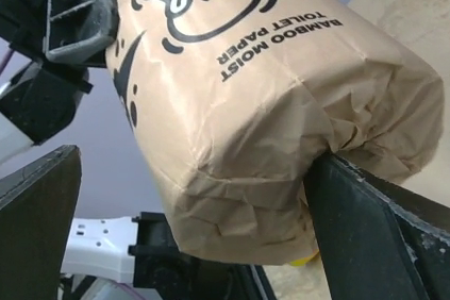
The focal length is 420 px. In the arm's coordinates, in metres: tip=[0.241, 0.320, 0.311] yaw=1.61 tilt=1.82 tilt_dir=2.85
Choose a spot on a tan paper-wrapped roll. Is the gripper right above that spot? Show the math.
Tan paper-wrapped roll: pixel (245, 71)
Where the gripper would land: (189, 152)
Gap right in the image ≈ 0.039 m
Gap up in the image ≈ -0.017 m (as if seen from straight overhead; perspective puts the point's pixel above the landing spot)
Image right, in the arm's axes = (cos(yaw), sin(yaw)) = (cos(1.61), sin(1.61)) = (-0.039, 0.999)
Image up, in the arm's axes = (-sin(yaw), cos(yaw)) = (-0.999, -0.039)
Move = gap right × image right + gap up × image up = 0.039 × (-0.039, 0.999) + (-0.017) × (-0.999, -0.039) = (0.015, 0.040) m
Goal = tip + move = (0.241, 0.320) + (0.015, 0.040) = (0.256, 0.360) m
Distance to move = √(0.015² + 0.040²) = 0.043 m
Lined up (within 0.02 m)? 0.043 ≥ 0.02, so no
